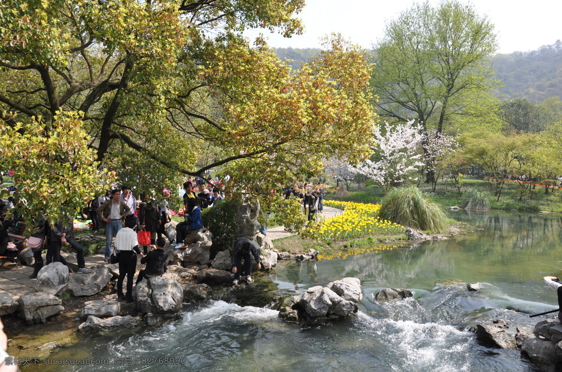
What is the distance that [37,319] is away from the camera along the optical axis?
22.0ft

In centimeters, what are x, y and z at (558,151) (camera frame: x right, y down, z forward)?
(2253, -279, 3075)

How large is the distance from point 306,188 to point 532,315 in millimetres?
5584

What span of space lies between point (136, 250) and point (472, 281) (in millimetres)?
8496

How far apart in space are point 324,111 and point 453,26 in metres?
32.3

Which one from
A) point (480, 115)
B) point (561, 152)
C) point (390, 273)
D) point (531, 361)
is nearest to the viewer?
point (531, 361)

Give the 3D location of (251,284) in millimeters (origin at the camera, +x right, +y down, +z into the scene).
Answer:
(-743, 2463, 9461)

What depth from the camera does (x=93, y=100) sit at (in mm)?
9250

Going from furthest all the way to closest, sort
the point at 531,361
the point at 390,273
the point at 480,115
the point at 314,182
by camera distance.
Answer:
the point at 480,115 > the point at 314,182 > the point at 390,273 > the point at 531,361

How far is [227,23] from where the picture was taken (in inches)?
423

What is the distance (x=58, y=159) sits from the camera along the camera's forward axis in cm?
609

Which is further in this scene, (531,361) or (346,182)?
(346,182)

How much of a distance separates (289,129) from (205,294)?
4.16 meters

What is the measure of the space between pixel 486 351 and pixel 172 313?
5674 millimetres

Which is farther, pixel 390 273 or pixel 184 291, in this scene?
pixel 390 273

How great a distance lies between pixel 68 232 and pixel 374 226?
12.0 metres

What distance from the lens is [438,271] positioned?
11.3 metres

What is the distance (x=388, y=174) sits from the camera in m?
27.2

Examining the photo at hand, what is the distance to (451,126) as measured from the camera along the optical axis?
37812mm

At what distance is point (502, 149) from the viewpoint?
30.9m

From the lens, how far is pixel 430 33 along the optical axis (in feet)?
115

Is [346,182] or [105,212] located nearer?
[105,212]

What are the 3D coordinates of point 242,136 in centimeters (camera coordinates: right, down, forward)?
(-82, -107, 814)
